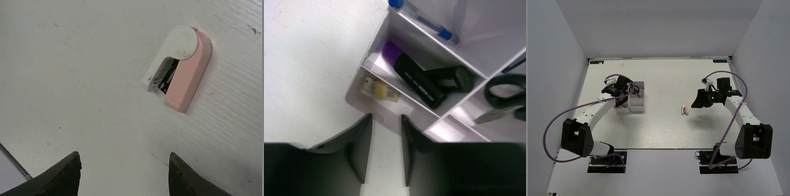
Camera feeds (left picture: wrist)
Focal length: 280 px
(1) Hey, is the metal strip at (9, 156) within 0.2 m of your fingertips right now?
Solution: No
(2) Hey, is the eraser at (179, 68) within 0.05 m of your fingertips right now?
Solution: No
